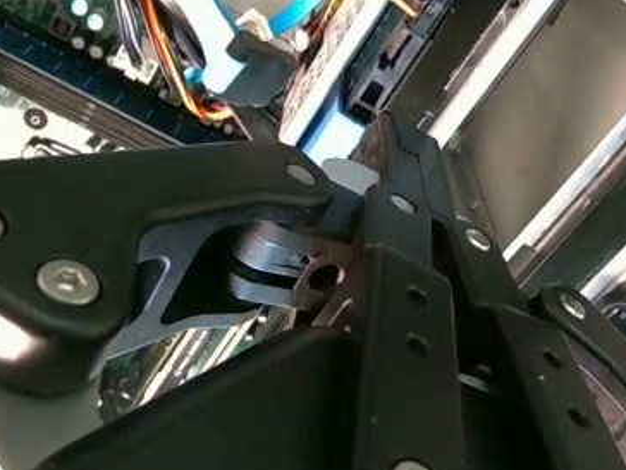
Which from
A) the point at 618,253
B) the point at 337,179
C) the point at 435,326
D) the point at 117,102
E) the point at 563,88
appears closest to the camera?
the point at 435,326

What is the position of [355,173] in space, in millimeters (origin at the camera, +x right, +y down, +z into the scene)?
(8, -12, 131)

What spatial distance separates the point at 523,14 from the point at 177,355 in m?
0.245

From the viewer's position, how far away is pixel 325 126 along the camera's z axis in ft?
0.692

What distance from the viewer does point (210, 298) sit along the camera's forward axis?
4.40 inches

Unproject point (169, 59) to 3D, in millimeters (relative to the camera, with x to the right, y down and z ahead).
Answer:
(-61, -75, 290)

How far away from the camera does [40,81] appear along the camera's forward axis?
0.332 meters

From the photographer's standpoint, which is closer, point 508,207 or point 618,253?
point 618,253

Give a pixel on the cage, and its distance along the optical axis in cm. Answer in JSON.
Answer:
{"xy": [573, 85], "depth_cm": 27.1}

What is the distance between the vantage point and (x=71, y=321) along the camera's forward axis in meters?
0.071

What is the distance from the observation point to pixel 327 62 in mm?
210

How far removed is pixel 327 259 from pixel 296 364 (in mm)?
33

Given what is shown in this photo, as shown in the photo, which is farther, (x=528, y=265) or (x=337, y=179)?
(x=528, y=265)

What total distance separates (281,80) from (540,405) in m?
0.090

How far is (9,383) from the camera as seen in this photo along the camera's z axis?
2.87 inches

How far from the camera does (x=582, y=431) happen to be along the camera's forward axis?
0.082m

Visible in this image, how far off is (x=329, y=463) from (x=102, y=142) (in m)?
0.327

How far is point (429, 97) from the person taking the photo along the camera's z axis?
0.204 metres
